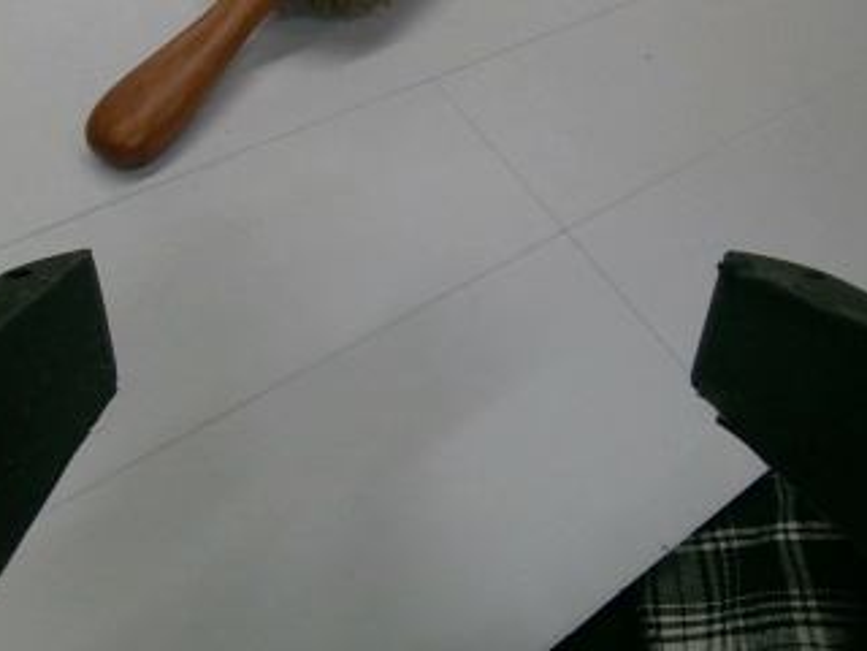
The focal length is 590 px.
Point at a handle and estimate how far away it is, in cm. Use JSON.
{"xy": [144, 112], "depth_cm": 21.7}
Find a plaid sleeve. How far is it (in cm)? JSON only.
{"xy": [765, 587], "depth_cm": 17.8}
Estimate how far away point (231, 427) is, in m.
0.18
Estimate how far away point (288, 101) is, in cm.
24.6
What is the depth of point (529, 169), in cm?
24.3
